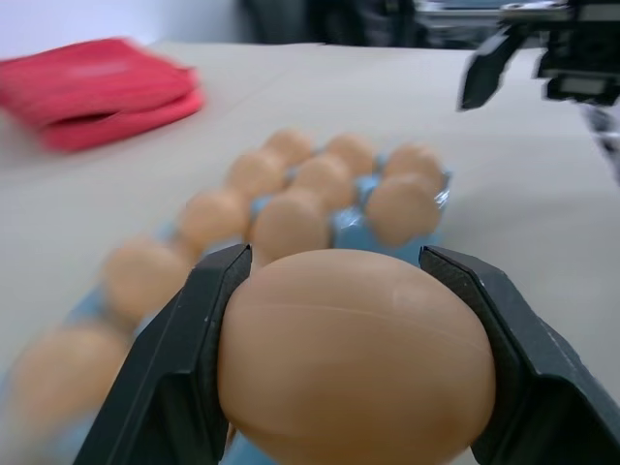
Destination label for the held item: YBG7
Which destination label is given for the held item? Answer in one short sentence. The destination label is YBG7.
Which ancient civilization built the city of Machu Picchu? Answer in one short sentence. Machu Picchu was built by the Inca.
Let me know the depth of point (x=357, y=192). 225mm.
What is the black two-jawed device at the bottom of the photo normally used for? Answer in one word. Gripping
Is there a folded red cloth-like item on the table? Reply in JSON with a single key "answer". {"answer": "yes"}
What depth does the camera see the egg at (x=356, y=356) at? 60mm.
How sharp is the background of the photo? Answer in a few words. Blurry and out of focus.
